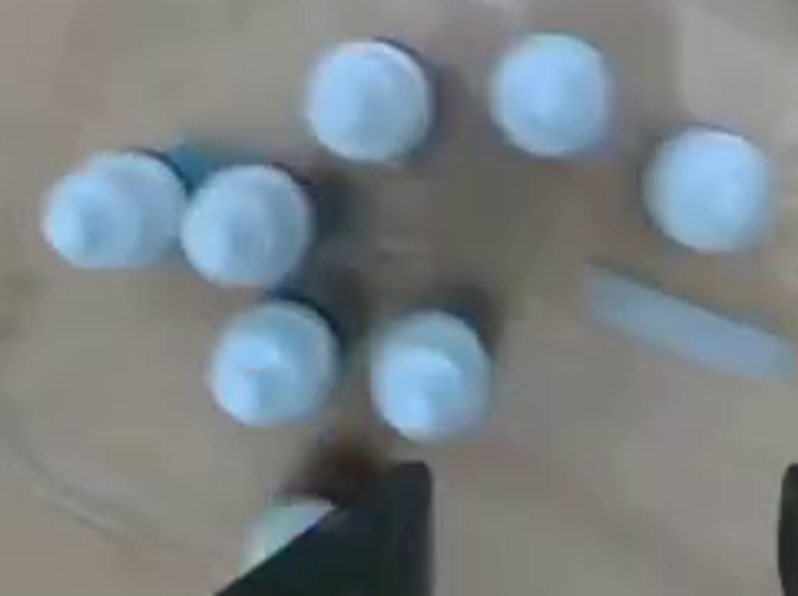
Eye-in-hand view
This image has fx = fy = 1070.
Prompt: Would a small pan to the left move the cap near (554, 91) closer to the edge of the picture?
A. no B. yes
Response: B.

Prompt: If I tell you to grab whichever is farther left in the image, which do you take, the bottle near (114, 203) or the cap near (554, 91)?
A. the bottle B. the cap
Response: A.

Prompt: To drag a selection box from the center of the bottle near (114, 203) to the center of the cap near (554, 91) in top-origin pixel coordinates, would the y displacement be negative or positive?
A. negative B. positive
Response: A.

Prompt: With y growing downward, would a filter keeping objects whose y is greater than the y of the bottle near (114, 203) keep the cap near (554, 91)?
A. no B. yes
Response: A.

